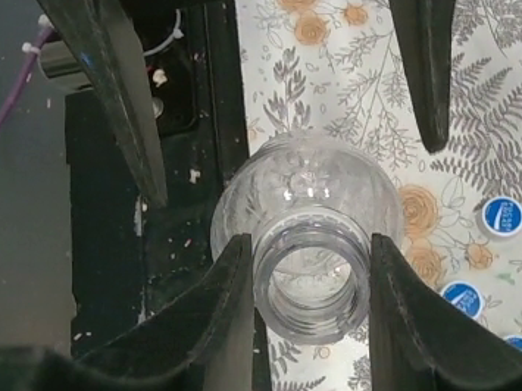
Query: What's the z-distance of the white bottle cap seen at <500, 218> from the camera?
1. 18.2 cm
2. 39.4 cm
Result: 2
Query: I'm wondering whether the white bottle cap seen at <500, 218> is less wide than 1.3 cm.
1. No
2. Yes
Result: 1
